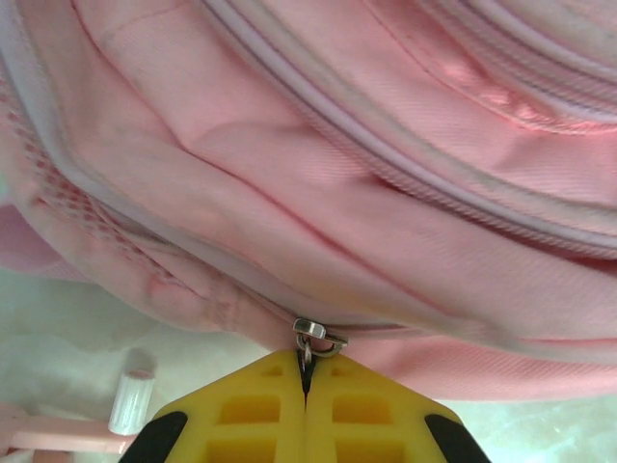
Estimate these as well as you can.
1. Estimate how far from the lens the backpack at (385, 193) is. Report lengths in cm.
Approximately 9.1 centimeters
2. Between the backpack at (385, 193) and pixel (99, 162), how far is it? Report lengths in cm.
Approximately 7.0 centimeters
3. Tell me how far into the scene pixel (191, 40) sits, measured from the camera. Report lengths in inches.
Approximately 3.7 inches
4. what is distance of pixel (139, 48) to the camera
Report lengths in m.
Approximately 0.091 meters
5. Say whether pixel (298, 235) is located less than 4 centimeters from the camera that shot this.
No
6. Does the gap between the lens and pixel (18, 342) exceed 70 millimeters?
Yes
